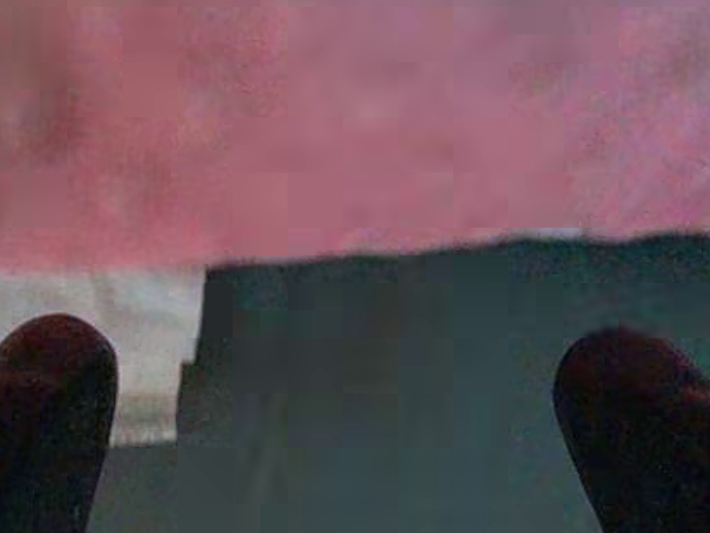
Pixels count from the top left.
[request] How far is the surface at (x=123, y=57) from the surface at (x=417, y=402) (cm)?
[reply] 10.8 cm
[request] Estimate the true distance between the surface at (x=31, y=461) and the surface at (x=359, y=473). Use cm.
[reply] 11.9 cm
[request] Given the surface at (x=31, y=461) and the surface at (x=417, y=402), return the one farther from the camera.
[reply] The surface at (x=417, y=402)
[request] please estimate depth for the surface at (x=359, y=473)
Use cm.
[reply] 17.7 cm
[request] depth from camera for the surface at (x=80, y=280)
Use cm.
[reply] 14.7 cm
